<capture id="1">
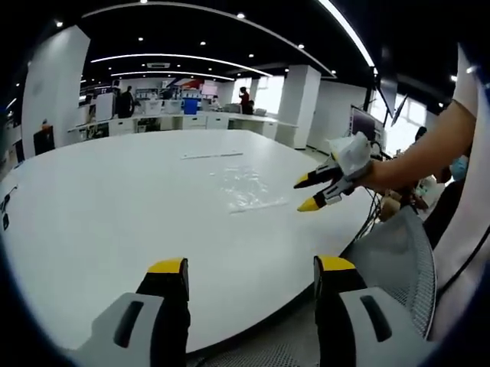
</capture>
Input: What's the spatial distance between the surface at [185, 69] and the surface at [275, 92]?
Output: about 3812 millimetres
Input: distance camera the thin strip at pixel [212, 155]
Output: about 661 millimetres
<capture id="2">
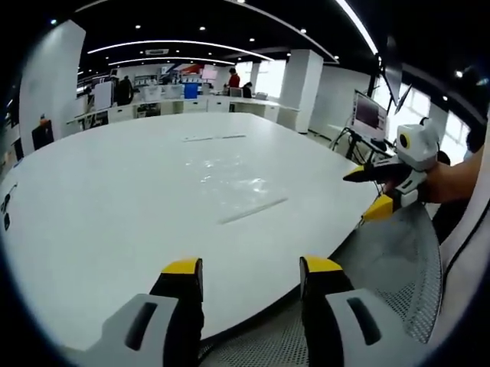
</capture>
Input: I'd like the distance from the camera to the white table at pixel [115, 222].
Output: about 214 millimetres
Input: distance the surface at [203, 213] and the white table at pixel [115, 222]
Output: about 177 millimetres
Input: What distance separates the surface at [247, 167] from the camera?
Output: about 464 millimetres
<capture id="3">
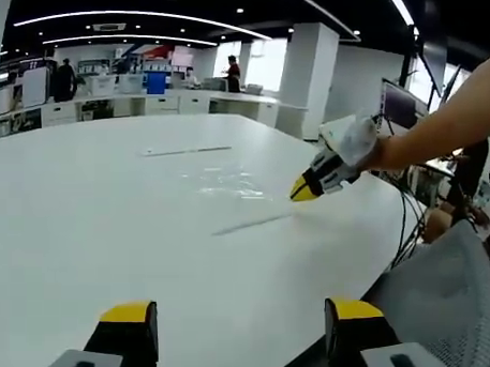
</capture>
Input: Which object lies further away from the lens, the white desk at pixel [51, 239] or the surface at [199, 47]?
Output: the surface at [199, 47]
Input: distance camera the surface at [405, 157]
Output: about 293 millimetres
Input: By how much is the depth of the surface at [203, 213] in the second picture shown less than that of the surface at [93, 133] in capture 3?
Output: 420 millimetres
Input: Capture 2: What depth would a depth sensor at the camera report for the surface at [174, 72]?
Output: about 4746 millimetres
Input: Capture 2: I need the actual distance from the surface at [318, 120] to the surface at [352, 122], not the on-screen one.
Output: about 4309 millimetres
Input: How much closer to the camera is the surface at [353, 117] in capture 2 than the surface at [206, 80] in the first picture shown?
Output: 4680 millimetres
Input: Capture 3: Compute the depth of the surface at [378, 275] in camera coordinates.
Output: about 294 millimetres
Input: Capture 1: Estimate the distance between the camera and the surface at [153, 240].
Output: about 235 millimetres
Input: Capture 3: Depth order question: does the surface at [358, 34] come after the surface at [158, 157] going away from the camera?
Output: yes
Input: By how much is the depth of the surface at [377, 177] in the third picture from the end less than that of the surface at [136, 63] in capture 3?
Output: 5014 millimetres
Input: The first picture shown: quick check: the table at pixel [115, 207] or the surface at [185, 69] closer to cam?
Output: the table at pixel [115, 207]
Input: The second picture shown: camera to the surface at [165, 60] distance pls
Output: about 4497 millimetres
